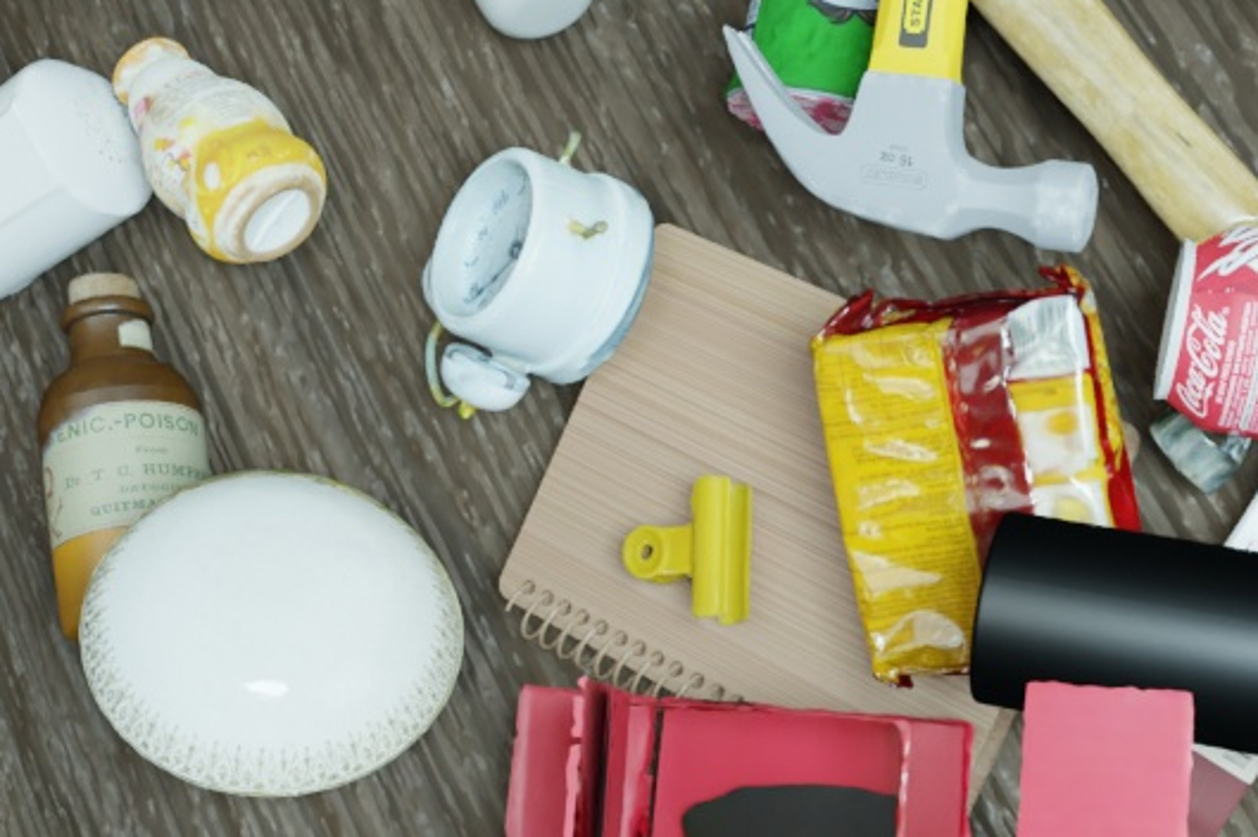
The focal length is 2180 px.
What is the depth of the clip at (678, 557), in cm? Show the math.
Edges: (703, 474), (704, 619)
Physical size ~ 5.3 cm
Size in pixels = sqrt((704 - 703)**2 + (619 - 474)**2) = 145 px
Depth = focal length * physical size / size in pixels = 2180 * 5.3 / 145 = 79.7 cm
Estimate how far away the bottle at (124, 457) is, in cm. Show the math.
Edges: (115, 274), (73, 640)
Physical size ~ 15.7 cm
Size in pixels = sqrt((115 - 73)**2 + (640 - 274)**2) = 368 px
Depth = focal length * physical size / size in pixels = 2180 * 15.7 / 368 = 93.0 cm
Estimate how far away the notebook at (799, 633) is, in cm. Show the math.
Edges: (524, 516), (1009, 723)
Physical size ~ 19.4 cm
Size in pixels = sqrt((1009 - 524)**2 + (723 - 516)**2) = 527 px
Depth = focal length * physical size / size in pixels = 2180 * 19.4 / 527 = 80.3 cm
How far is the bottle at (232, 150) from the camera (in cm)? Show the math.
Edges: (128, 49), (300, 245)
Physical size ~ 11.1 cm
Size in pixels = sqrt((300 - 128)**2 + (245 - 49)**2) = 261 px
Depth = focal length * physical size / size in pixels = 2180 * 11.1 / 261 = 92.7 cm
